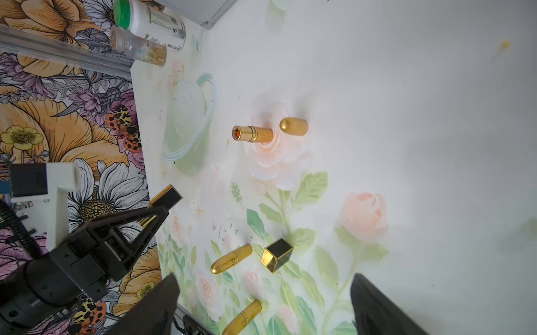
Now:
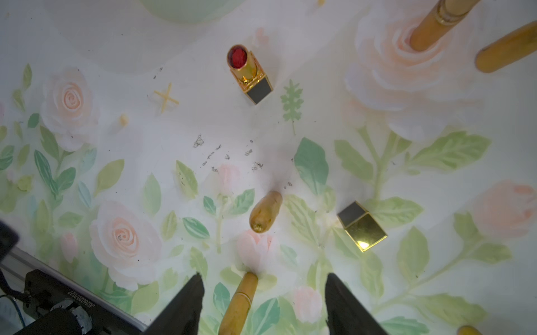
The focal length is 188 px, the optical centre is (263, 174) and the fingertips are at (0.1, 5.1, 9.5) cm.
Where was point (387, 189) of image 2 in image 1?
[292, 224]
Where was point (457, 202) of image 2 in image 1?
[332, 220]
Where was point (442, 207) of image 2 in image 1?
[325, 227]
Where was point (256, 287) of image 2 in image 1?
[260, 309]
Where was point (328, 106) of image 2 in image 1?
[249, 187]
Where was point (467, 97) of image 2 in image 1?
[302, 153]
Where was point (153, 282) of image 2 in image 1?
[222, 314]
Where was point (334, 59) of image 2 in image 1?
[242, 163]
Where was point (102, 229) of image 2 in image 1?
[198, 286]
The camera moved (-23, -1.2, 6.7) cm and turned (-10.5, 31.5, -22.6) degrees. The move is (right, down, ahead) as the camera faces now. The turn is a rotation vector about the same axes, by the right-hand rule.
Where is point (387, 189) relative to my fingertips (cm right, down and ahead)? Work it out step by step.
Match in image 1: (292, 224)
Lens distortion: small
With the camera's turn undone = (292, 224) rotated by (10.5, -31.5, 22.6) degrees = (171, 178)
Disparity in x = 171 - 387 = -216 px
Pixels from centre = 171 - 263 = -92 px
Depth = (focal length * move right - pixels from centre * move ahead) / disparity = (188 * (-23) - (-92) * 6.7) / (-216) = (-4324 - (-616.4)) / (-216) = -3707.6 / (-216) = 17.2 cm
Right of the camera ≈ 11.4 cm
Down from the camera ≈ 1.2 cm
From the fingertips = (right, down, depth) - fingertips = (11.4, 1.2, 17.2) - (0.1, 5.1, 9.5) = (11.3, -3.9, 7.7) cm
Between the fingers? no
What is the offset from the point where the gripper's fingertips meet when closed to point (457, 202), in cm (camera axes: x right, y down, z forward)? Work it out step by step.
Match in image 1: (332, 220)
Lens distortion: small
With the camera's turn undone = (332, 220) rotated by (10.5, -31.5, 22.6) degrees = (212, 186)
Disparity in x = 212 - 457 = -245 px
Pixels from centre = 212 - 263 = -51 px
Depth = (focal length * move right - pixels from centre * move ahead) / disparity = (188 * (-23) - (-51) * 6.7) / (-245) = (-4324 - (-341.7)) / (-245) = -3982.3 / (-245) = 16.3 cm
Right of the camera ≈ 16.9 cm
Down from the camera ≈ 2.2 cm
From the fingertips = (right, down, depth) - fingertips = (16.9, 2.2, 16.3) - (0.1, 5.1, 9.5) = (16.8, -2.9, 6.8) cm
Between the fingers? no
